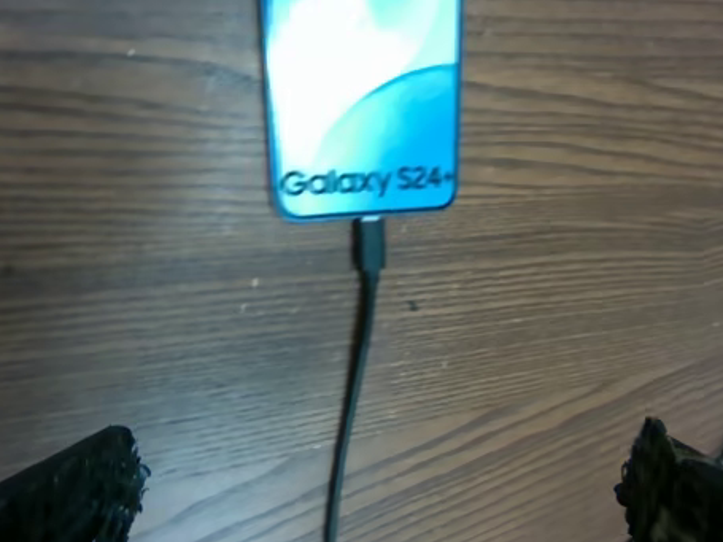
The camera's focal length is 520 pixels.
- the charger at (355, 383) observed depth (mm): 224
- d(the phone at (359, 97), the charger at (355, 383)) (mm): 117
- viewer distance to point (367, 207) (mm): 201
